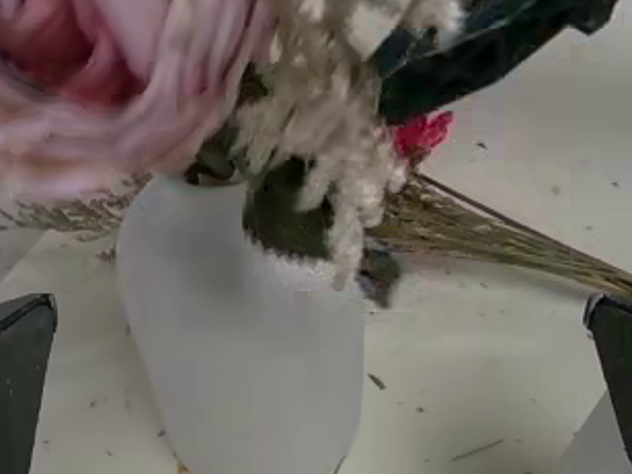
Taking the spot at pixel x=23, y=87 as the reference, the spot at pixel x=499, y=154 is farther away by 30.3 cm.
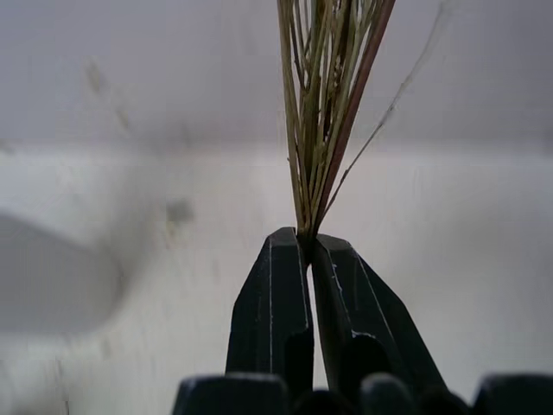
Taking the spot at pixel x=323, y=160 as the reference, the spot at pixel x=96, y=346 is farther away by 16.8 cm.
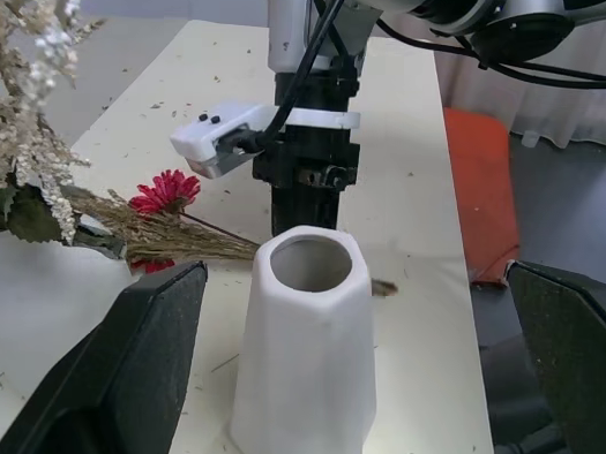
Taking the spot at pixel x=103, y=292 as the reference, the spot at pixel x=211, y=81 is farther away by 36.5 cm.
